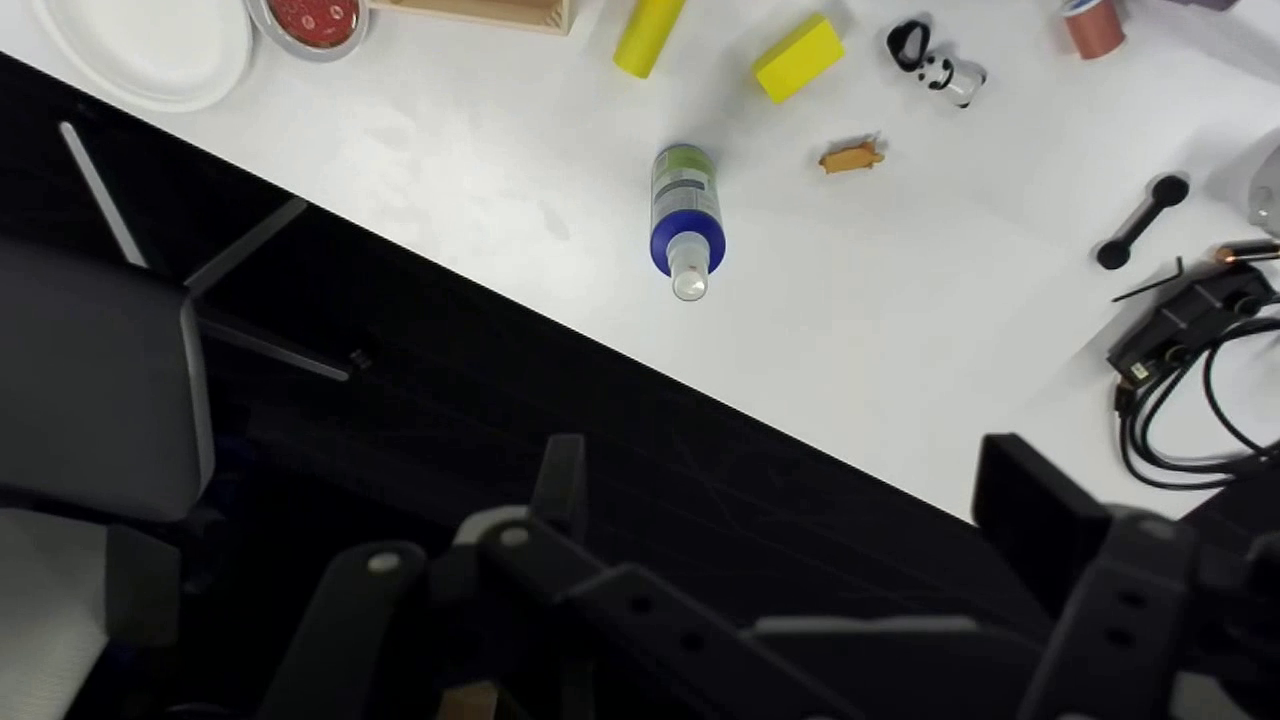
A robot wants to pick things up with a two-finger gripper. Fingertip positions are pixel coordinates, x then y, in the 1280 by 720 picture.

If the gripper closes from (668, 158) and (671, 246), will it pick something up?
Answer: No

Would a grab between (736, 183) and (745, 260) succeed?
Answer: No

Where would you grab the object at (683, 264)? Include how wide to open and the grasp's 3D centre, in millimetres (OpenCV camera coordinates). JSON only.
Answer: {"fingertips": [[638, 263], [741, 261]], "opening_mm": 64, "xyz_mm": [27, -64, 455]}

